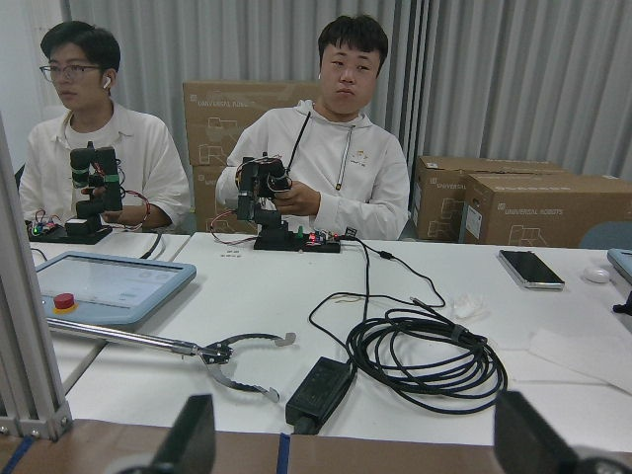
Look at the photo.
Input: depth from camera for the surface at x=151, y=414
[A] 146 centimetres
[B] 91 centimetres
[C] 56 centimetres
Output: [C]
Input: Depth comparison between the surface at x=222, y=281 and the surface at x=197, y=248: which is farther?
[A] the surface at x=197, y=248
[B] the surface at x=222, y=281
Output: [A]
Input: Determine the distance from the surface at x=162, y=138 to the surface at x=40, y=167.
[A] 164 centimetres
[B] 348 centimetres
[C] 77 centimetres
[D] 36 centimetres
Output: [D]
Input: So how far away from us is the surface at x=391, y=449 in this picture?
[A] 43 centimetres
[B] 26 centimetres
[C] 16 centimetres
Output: [A]
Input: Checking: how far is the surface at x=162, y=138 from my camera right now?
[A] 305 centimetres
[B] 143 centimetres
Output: [B]
